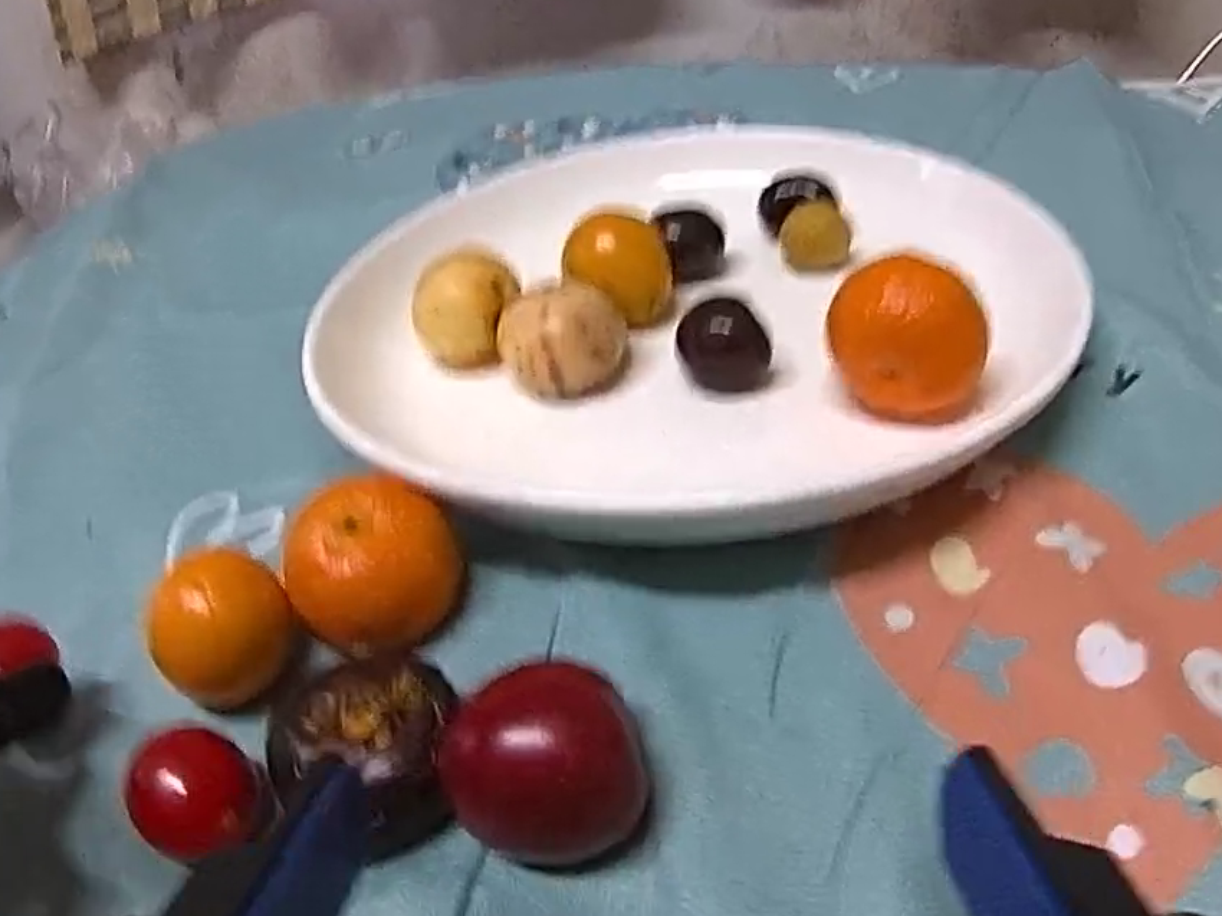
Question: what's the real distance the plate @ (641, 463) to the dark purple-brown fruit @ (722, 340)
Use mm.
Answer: 44 millimeters

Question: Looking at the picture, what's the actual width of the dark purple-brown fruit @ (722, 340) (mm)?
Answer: 26 millimeters

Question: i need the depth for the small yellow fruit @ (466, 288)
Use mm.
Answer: 275 millimeters

